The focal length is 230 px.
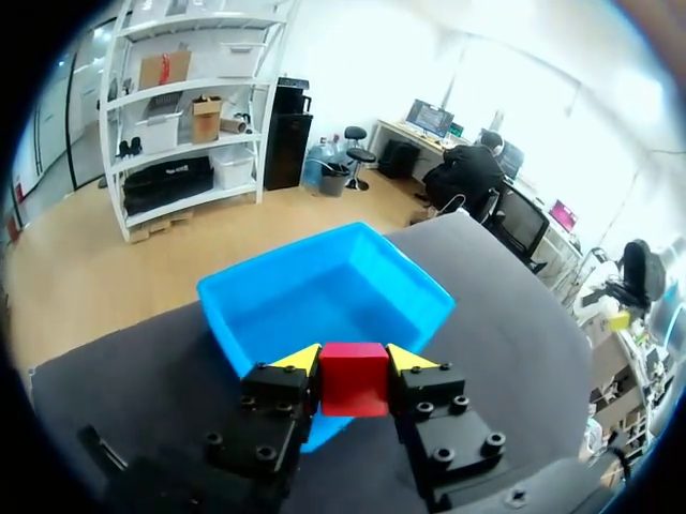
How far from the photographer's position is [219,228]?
4.268 ft

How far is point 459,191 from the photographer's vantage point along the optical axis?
154.5 cm

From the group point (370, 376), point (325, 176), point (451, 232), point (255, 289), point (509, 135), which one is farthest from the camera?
point (509, 135)

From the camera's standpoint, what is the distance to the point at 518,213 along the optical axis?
121.8 cm

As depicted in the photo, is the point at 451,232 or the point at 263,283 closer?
the point at 263,283

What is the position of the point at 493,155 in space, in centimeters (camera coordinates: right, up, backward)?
(117.3, 88.8, -146.4)

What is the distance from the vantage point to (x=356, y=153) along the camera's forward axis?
197.9 centimetres

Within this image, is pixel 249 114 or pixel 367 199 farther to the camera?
pixel 367 199

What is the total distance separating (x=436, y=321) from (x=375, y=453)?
0.153 m

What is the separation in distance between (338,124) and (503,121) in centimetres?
216.4

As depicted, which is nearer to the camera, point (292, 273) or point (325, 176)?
point (292, 273)

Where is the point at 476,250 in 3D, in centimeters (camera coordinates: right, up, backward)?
(31.3, 3.1, -51.3)

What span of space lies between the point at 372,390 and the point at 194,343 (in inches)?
8.33

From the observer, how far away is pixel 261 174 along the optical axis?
1491mm

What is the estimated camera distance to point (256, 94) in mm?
1300

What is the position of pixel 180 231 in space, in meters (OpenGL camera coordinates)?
(-1.147, 0.202, -1.172)

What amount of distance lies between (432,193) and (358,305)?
161.0cm

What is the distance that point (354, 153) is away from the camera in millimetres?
1971

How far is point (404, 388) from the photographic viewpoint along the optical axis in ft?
0.229

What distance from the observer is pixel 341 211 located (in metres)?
1.826

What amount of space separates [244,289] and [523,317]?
0.512 m

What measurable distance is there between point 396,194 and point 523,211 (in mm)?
1469

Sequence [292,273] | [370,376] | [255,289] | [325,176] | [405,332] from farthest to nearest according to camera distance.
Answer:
[325,176]
[405,332]
[292,273]
[255,289]
[370,376]
